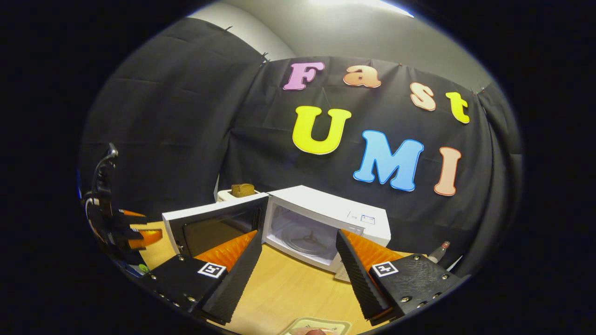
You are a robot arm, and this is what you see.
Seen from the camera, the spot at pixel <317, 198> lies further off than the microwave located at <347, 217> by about 6in.
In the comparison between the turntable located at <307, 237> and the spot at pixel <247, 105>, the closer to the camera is the turntable located at <307, 237>.
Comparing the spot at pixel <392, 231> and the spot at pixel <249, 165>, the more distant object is the spot at pixel <249, 165>.
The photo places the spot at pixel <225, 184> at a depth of 41in.
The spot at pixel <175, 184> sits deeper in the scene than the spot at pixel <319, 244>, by 15in.
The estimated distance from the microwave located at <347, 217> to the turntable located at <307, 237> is 8in.
